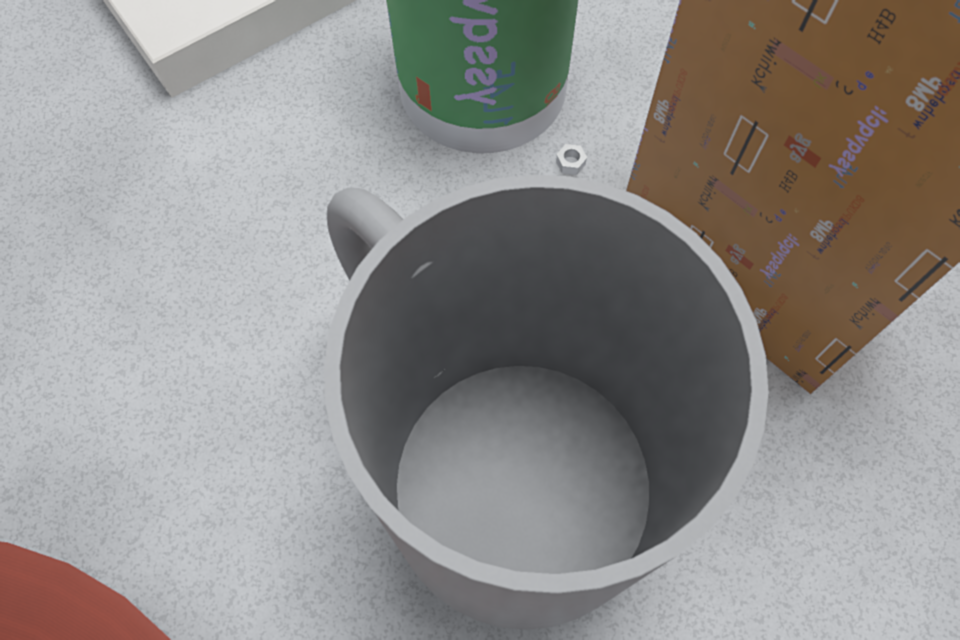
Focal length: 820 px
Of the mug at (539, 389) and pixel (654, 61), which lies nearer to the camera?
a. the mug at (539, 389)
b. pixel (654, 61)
a
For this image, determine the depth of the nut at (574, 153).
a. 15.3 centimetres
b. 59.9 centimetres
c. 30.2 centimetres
c
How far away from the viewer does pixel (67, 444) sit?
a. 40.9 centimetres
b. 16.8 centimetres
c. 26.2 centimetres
c
